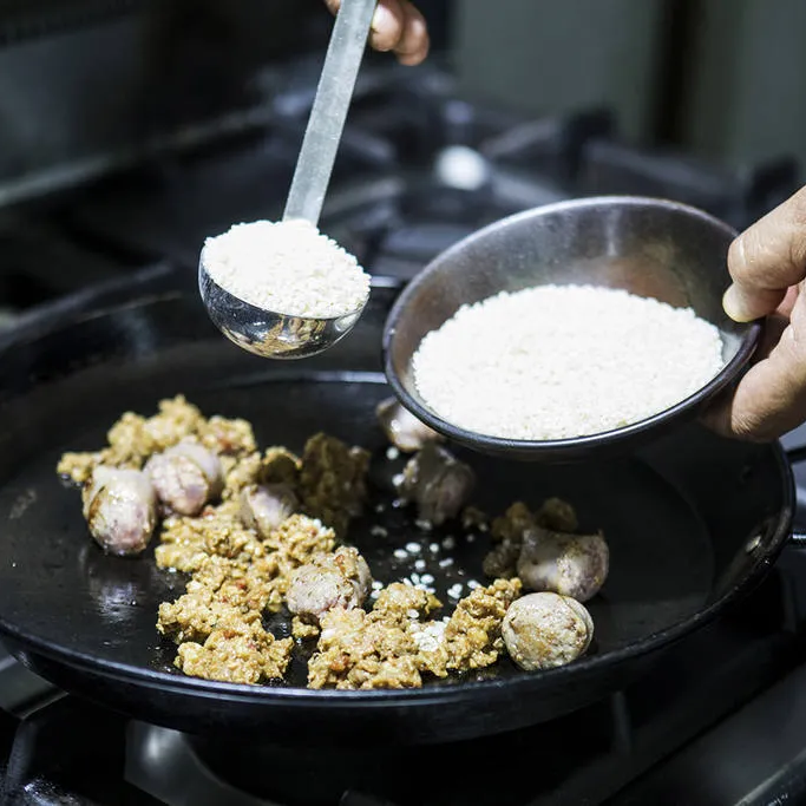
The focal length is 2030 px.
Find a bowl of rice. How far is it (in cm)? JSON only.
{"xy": [571, 331], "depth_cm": 78.1}
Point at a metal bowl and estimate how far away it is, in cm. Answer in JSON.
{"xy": [575, 257], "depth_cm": 80.7}
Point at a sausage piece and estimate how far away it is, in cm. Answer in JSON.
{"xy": [545, 631], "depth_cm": 68.2}
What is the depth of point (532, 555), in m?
0.732
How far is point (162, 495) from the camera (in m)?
0.773
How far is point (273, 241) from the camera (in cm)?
73.4
